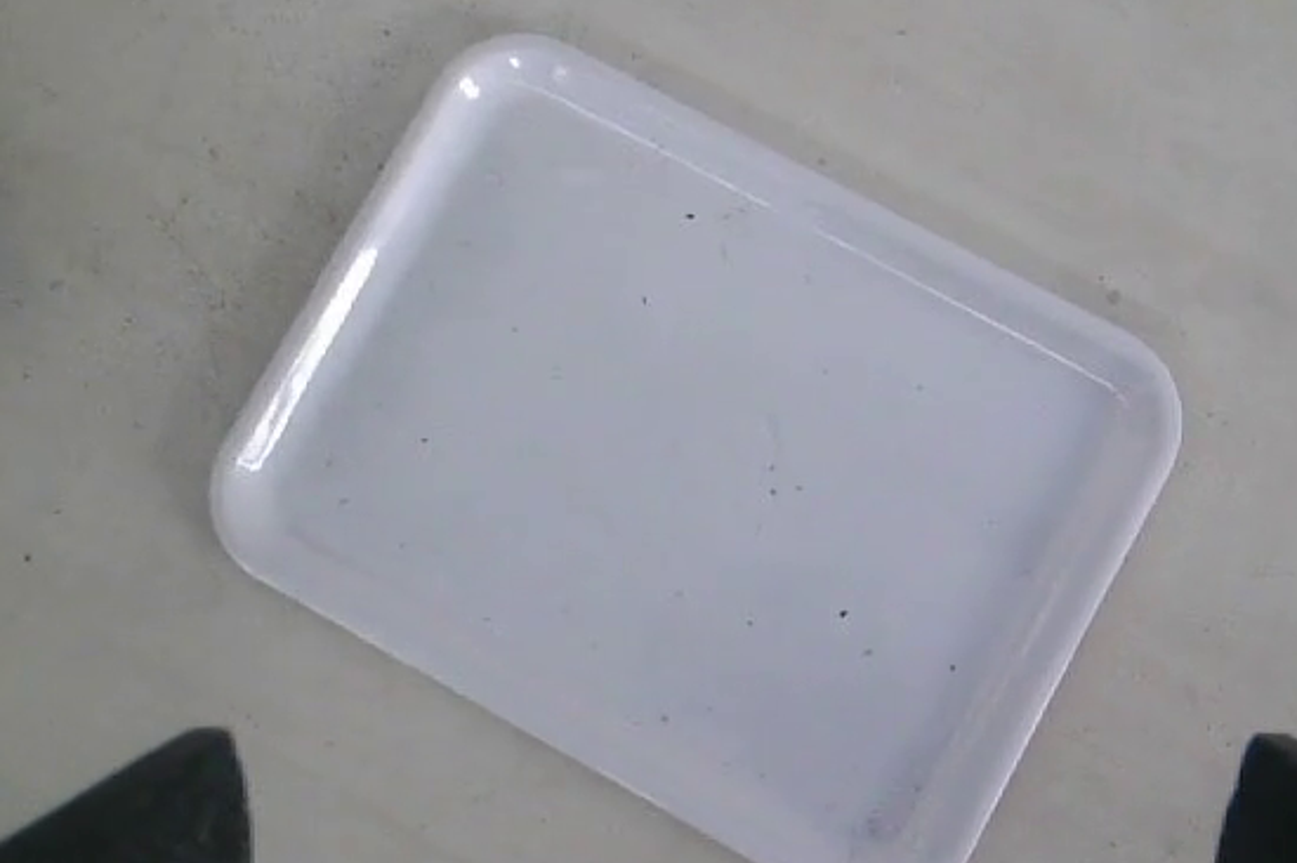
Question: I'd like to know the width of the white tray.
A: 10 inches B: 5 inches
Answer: A: 10 inches

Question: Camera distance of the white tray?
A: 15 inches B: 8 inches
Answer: A: 15 inches

